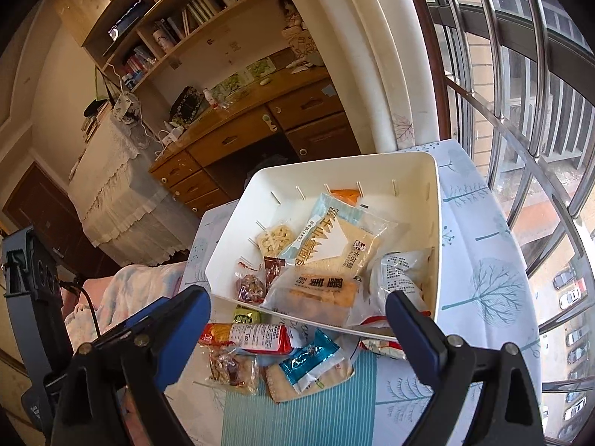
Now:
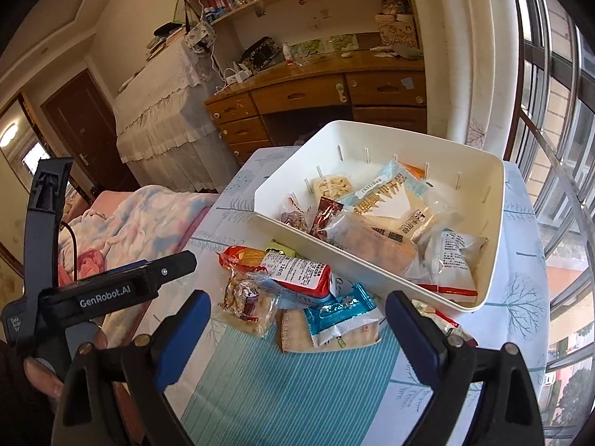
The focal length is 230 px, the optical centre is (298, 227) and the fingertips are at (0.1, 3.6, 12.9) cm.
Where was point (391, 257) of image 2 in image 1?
[330, 310]
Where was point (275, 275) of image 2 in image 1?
[243, 345]
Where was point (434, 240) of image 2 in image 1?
[375, 272]
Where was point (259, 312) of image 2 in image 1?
[245, 375]
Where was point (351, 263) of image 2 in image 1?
[299, 322]
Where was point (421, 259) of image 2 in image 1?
[366, 295]
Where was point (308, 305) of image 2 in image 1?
[283, 359]
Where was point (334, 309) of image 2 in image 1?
[302, 360]
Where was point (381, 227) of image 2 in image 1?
[321, 275]
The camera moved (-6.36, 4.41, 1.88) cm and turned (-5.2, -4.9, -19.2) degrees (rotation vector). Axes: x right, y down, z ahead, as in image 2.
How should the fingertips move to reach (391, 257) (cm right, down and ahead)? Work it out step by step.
In image 1: (330, 310)
Lens distortion: too large to triangulate
Depth ≈ 20.3 cm
Right of the camera ≈ 8.9 cm
Down from the camera ≈ 2.8 cm
Offset = (right, down, depth) - fingertips = (8.9, 2.8, 20.3) - (0.1, 3.6, 12.9) = (8.8, -0.8, 7.4) cm
Would closing now pinch that exact spot? no
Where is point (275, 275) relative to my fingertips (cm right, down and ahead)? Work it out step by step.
In image 1: (243, 345)
Lens distortion: too large to triangulate
Depth ≈ 26.5 cm
Right of the camera = (x - centre x) · depth / focal length = (275 - 298) · 26.5 / 230 = -2.6 cm
Down from the camera = (y - centre y) · depth / focal length = (275 - 227) · 26.5 / 230 = 5.5 cm
Offset = (right, down, depth) - fingertips = (-2.6, 5.5, 26.5) - (0.1, 3.6, 12.9) = (-2.7, 1.9, 13.6) cm
Would closing now pinch that exact spot? no
